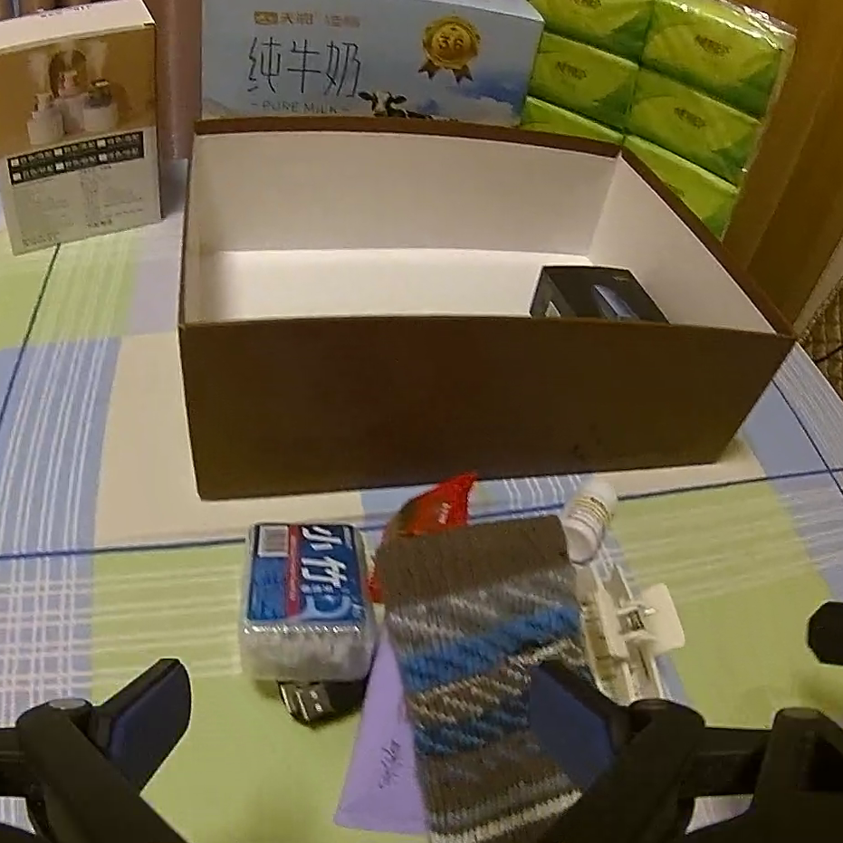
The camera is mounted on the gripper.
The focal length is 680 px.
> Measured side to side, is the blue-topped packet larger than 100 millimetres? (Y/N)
N
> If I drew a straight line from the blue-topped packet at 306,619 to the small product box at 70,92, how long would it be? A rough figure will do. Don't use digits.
four hundred twenty-one millimetres
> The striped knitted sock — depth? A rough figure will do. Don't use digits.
two hundred sixty-two millimetres
